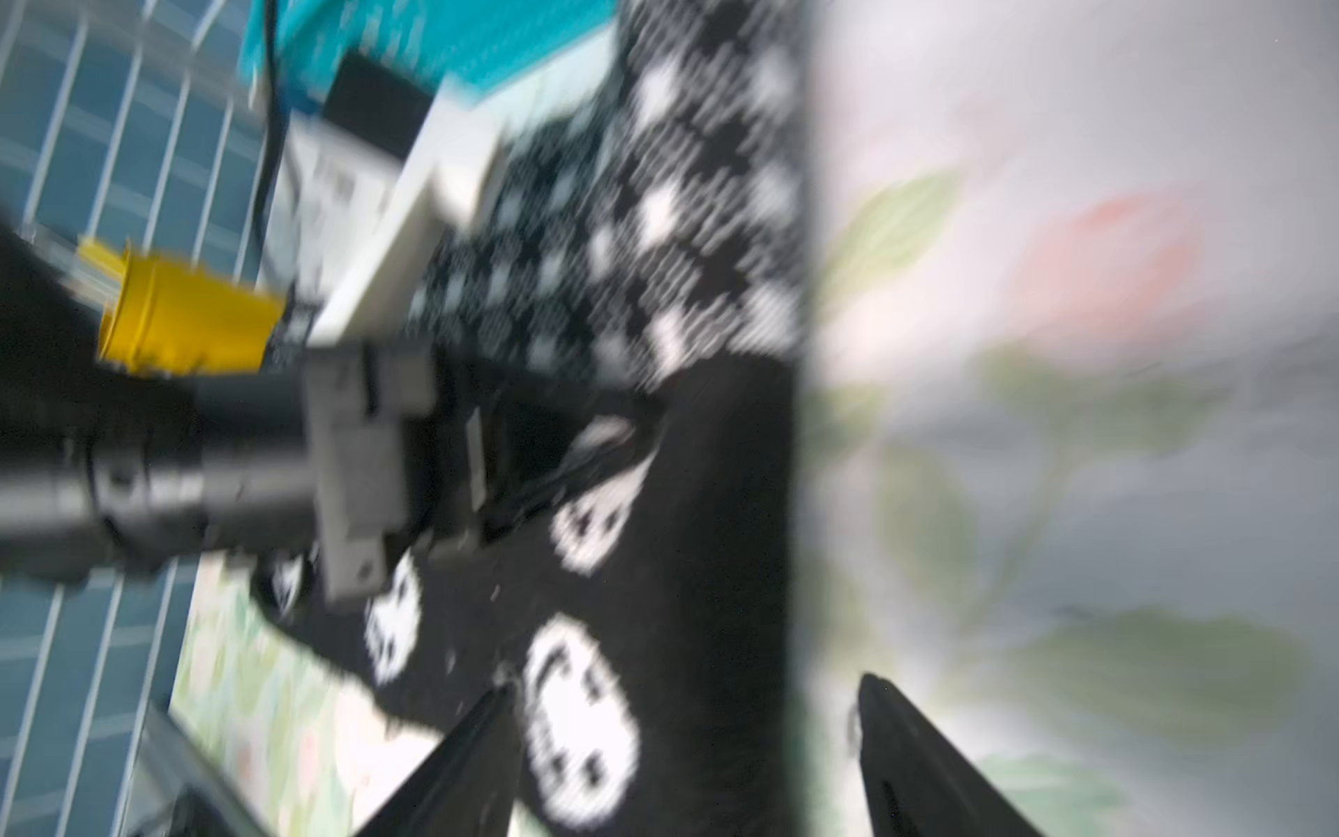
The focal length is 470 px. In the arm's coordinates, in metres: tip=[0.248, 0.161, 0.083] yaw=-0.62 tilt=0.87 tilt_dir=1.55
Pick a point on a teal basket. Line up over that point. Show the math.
Teal basket: pixel (471, 42)
Spot straight below the gripper: (797, 638)
Gap right in the picture ≈ -0.190 m
Gap up in the picture ≈ 0.321 m
Picture right, in the arm's axes = (cos(yaw), sin(yaw)) = (cos(-0.62), sin(-0.62)) = (0.814, -0.581)
Picture up, in the arm's axes = (-sin(yaw), cos(yaw)) = (0.581, 0.814)
Move = gap right · picture right + gap up · picture up = -0.190 · (0.814, -0.581) + 0.321 · (0.581, 0.814) = (0.032, 0.372) m
Target = tip + move = (0.248, 0.161) + (0.032, 0.372) = (0.280, 0.533) m
Distance to move = √(0.032² + 0.372²) = 0.373 m
Lined up before moving (within 0.02 m)? 0.373 ≥ 0.02, so no
